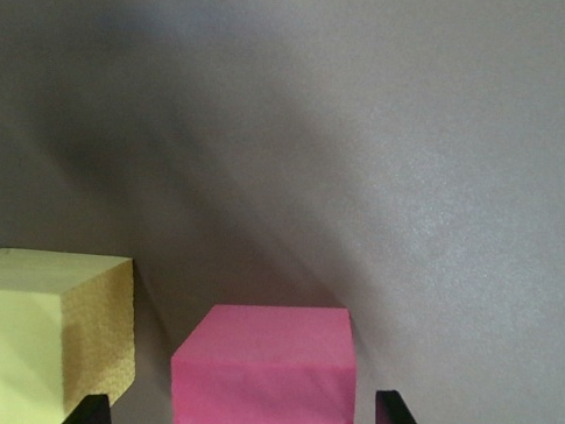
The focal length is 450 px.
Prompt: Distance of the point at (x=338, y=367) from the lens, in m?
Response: 0.14m

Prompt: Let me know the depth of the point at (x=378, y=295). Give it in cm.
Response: 19cm

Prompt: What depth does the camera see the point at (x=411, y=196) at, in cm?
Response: 19cm

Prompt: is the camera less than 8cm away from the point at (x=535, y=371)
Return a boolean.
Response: false

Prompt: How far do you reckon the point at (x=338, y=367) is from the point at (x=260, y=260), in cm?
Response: 7cm

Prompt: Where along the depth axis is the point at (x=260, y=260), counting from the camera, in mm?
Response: 194mm

